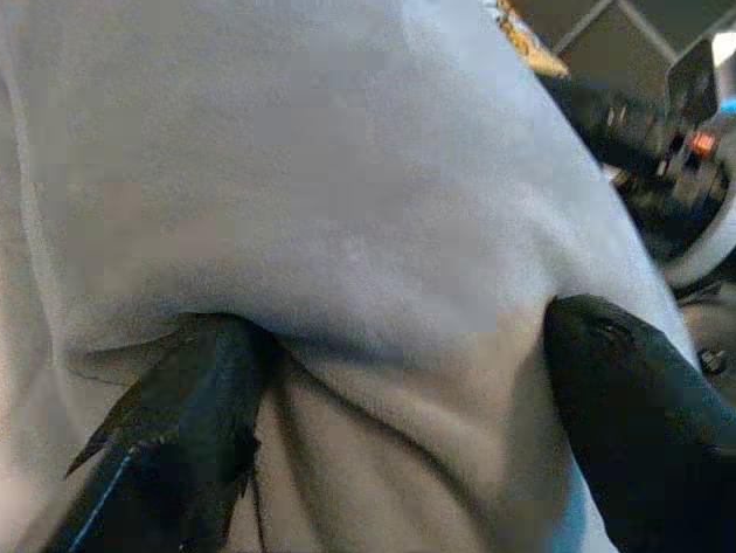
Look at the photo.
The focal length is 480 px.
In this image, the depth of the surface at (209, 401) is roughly 6.9 cm.
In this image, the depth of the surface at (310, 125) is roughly 9.1 cm.
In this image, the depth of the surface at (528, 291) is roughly 9.3 cm.
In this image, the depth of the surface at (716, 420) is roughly 6.0 cm.
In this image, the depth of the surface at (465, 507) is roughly 8.0 cm.
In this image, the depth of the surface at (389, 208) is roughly 8.7 cm.
